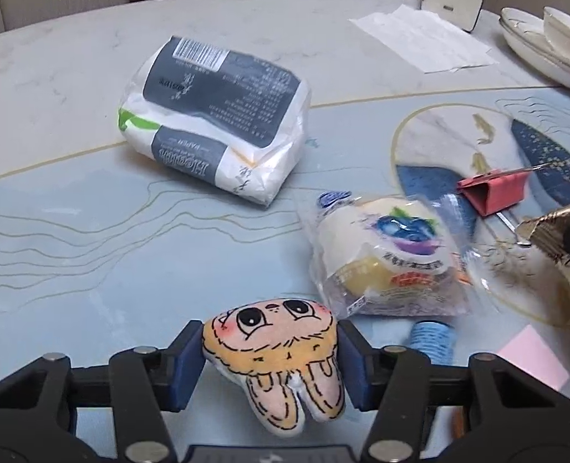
Q1. Please tell me whether the spot at pixel (559, 56) or the spot at pixel (136, 144) is farther from the camera. Tell me briefly.
A1. The farther one is the spot at pixel (559, 56).

Q2. Distance of the spot at pixel (75, 278) from the lens? Tell me briefly.
A2. About 206 millimeters.

Q3. From the spot at pixel (412, 325), how far is the spot at pixel (159, 72)? Tell me briefly.
A3. Roughly 216 millimeters in a straight line.

Q4. The spot at pixel (383, 237) vs the spot at pixel (159, 72): is the first one farther from the camera? Write 1 for yes and 0 for no.
A4. 0

Q5. Give an estimate of the distance between the spot at pixel (136, 144) and the spot at pixel (559, 56). Tell me briefly.
A5. Around 566 millimeters, point to point.

Q6. how far away is the spot at pixel (412, 325) from the camera in this shot
Tell me briefly.
A6. About 211 millimeters.

